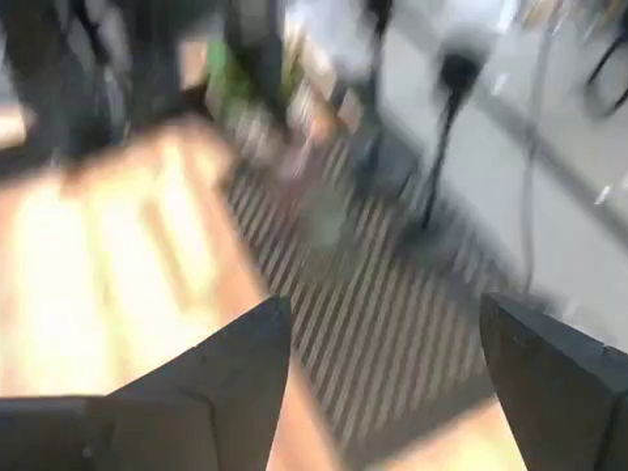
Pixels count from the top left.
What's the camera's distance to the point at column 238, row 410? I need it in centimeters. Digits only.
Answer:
6.8
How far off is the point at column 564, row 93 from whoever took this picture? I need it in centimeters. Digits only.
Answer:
194.6
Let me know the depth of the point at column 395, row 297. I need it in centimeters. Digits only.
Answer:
38.8
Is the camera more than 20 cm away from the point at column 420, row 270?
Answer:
Yes
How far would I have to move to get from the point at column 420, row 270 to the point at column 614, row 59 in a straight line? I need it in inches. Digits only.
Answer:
91.8
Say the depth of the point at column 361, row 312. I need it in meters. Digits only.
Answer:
0.384
